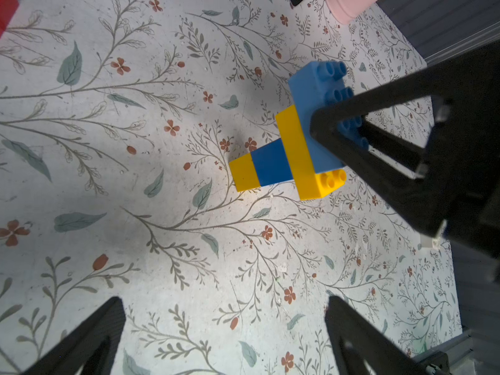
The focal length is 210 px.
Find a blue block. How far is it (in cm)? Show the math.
Location: (270, 162)
Edge pixels: (265, 145), (276, 182)
Apparent span = √((276 − 265)² + (182 − 145)²) = 39 px
Real span ≈ 3.1 cm
Depth = focal length × real span ÷ apparent span = 210 × 3.1 ÷ 39 = 16.7 cm
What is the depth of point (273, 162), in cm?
17.5
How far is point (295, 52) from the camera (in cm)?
31.1
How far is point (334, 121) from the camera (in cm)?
10.5
